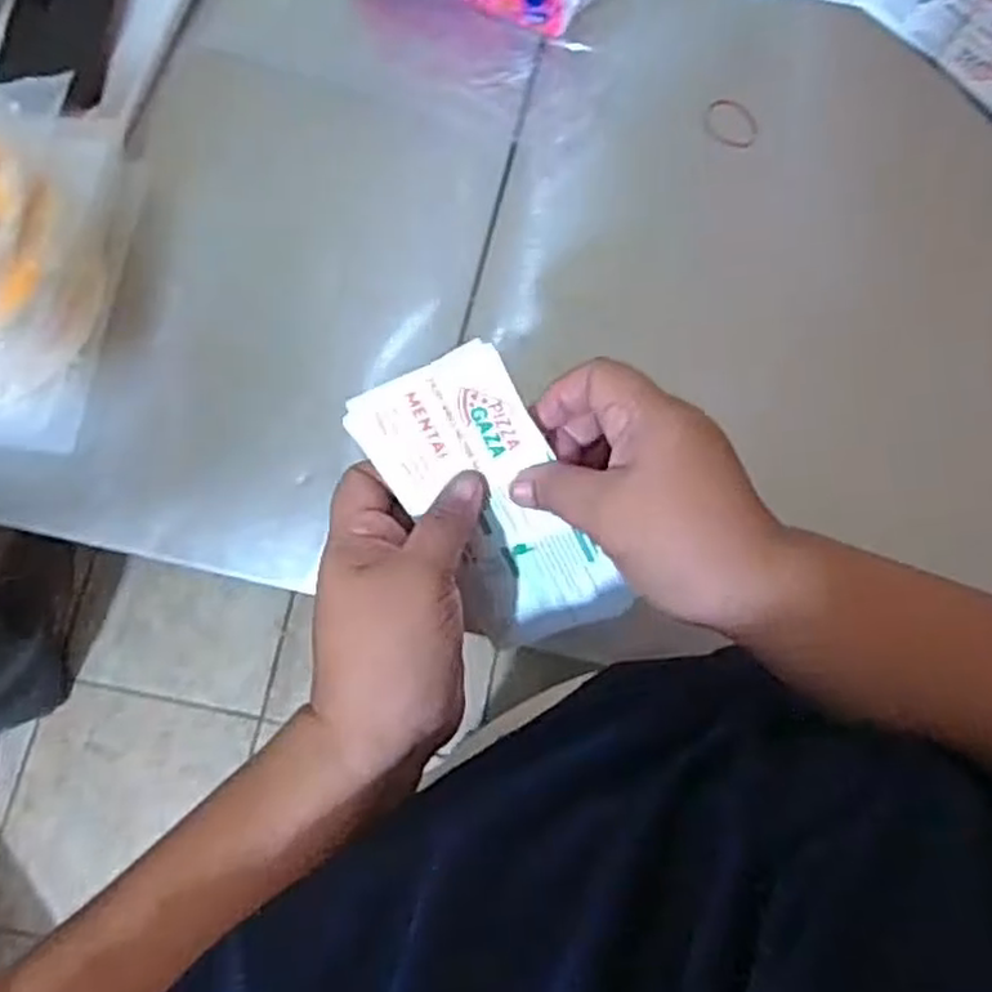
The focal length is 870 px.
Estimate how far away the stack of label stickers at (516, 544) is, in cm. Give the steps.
Opposite edges: (411, 371), (560, 634)
True size ≈ 13.3 cm
Size in the image = √((560 − 411)² + (634 − 371)²) = 302 px
Depth = focal length × true size ÷ size in the image = 870 × 13.3 ÷ 302 = 38.3 cm
